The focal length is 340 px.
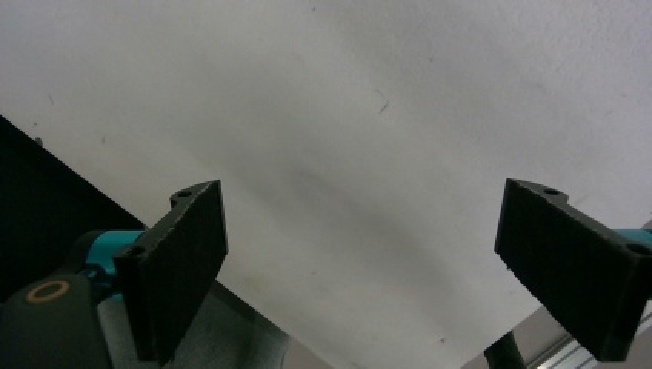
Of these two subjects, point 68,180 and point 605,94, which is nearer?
point 605,94

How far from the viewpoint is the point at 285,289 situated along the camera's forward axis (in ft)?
0.445

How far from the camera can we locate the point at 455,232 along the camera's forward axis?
127 mm

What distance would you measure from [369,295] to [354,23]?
10.2 cm

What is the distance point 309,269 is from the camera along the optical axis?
0.436 feet

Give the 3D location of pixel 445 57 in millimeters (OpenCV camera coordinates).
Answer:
(41, -43, 113)

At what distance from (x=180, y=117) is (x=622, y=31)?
0.152 m

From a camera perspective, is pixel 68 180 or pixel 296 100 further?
pixel 68 180

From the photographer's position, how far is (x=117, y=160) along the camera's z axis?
127 millimetres

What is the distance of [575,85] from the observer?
11.3 centimetres

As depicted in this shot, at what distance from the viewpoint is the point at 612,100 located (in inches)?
4.46

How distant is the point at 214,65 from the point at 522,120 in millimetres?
109

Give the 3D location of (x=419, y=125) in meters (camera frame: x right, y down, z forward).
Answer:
(0.033, -0.021, 0.118)

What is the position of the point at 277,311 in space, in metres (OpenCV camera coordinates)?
(-0.020, 0.053, 0.139)

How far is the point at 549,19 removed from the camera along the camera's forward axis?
0.356 feet

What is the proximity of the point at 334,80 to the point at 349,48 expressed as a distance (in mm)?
12

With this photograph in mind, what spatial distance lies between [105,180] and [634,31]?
0.636 ft

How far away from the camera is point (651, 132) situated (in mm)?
115

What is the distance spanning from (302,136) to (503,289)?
3.89 inches

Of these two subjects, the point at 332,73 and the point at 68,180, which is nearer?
the point at 332,73

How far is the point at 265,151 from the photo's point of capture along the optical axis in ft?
0.404
